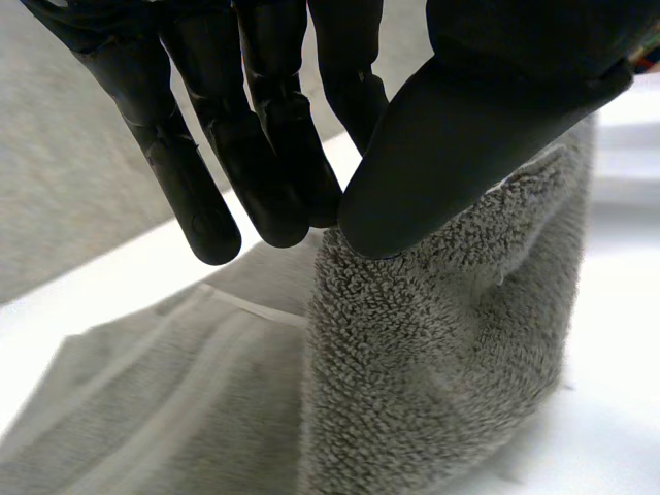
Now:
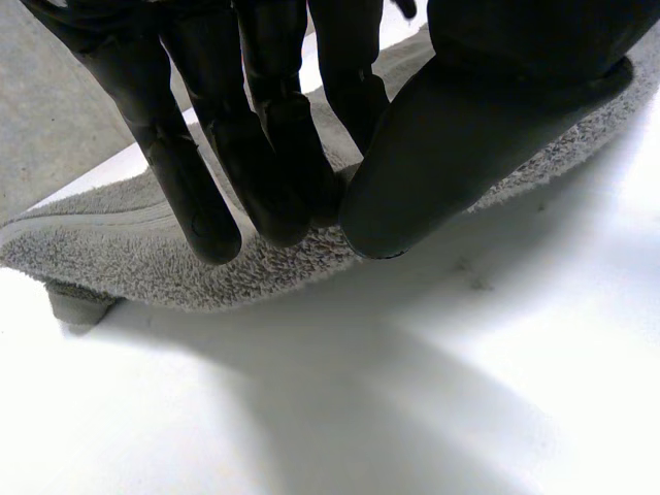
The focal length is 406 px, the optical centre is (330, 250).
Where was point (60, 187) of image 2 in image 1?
[77, 264]
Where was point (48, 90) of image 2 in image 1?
[85, 176]
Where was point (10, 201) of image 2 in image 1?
[27, 277]
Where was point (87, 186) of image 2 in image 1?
[104, 267]
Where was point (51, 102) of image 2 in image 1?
[84, 187]
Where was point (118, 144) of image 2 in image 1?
[139, 227]
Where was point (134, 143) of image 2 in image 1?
[156, 228]
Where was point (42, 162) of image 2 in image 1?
[66, 241]
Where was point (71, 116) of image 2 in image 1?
[101, 199]
